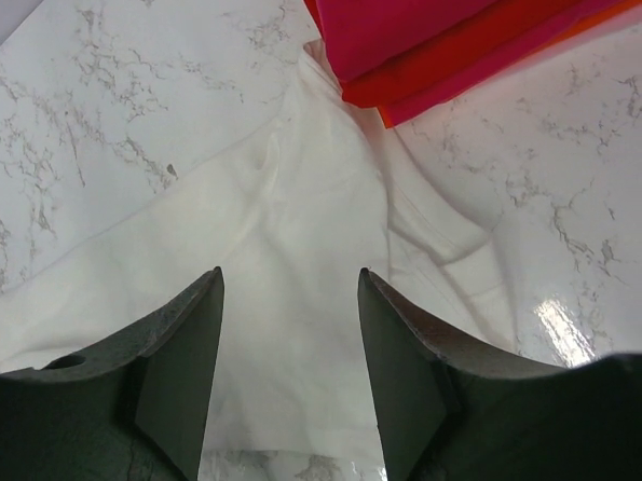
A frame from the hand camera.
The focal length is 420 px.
Q: How far in the gripper's pointing direction does the white cloth at pixel column 295, row 208 lie beyond the fingertips?
A: 13.8 centimeters
Q: How far must I translate sideways so my jaws align with the white cloth at pixel column 295, row 208?
A: right by 0.3 centimeters
